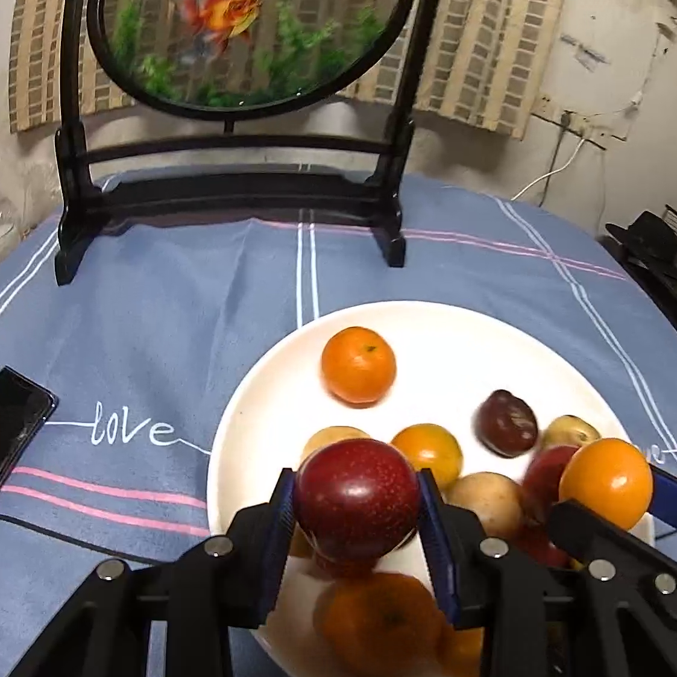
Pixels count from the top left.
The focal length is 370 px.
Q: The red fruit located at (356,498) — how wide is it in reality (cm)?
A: about 3.5 cm
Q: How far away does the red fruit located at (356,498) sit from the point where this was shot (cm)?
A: about 9.1 cm
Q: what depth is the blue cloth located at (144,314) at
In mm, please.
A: about 244 mm
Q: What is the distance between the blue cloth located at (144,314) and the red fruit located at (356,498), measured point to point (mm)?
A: about 234 mm
